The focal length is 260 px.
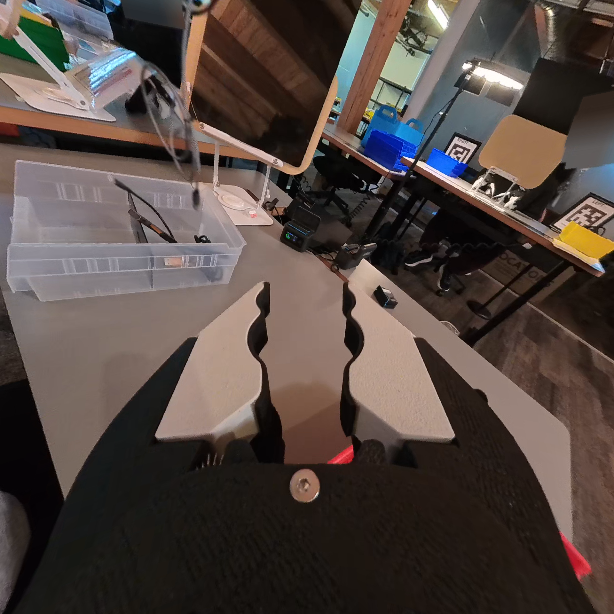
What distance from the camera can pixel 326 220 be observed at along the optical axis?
78.4 cm

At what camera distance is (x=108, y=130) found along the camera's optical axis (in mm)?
659

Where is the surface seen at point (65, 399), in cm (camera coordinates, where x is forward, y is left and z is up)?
(28.4, 26.6, -10.2)

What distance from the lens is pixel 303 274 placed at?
627mm

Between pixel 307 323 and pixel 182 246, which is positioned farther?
pixel 307 323

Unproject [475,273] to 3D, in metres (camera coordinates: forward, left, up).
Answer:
(3.293, -2.148, 0.423)

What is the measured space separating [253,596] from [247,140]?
74.8 centimetres

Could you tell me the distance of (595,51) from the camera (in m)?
2.441

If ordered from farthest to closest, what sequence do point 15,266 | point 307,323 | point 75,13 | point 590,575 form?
point 75,13 → point 590,575 → point 307,323 → point 15,266

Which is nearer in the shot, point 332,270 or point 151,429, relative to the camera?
point 151,429

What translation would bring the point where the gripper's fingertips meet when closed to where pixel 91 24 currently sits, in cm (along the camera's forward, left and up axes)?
(114.6, 108.6, 141.1)

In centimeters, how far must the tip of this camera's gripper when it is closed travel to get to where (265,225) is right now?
62.6

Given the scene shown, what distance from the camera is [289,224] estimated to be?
670 mm

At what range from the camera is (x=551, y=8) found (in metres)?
2.539

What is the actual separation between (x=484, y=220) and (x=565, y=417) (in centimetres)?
151.3

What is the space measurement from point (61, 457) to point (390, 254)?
2.392 m

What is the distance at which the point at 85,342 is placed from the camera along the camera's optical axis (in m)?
0.334

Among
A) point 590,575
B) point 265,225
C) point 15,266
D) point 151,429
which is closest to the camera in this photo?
point 151,429

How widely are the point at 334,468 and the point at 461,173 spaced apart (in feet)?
9.013

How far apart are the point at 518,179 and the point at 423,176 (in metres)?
0.509

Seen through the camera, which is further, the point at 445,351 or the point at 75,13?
the point at 75,13

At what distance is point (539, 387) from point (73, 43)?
3.214 meters

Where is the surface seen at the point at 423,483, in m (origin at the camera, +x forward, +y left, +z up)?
(0.051, -0.023, -0.035)

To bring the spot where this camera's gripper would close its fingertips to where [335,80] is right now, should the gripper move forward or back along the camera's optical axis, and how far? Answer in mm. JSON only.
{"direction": "forward", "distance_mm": 419}

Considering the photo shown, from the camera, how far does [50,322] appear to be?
1.101 ft

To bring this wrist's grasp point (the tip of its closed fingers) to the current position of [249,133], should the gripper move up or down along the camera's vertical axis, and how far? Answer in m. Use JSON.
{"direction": "up", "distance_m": 0.402}

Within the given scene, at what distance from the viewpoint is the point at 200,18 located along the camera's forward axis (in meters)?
0.549
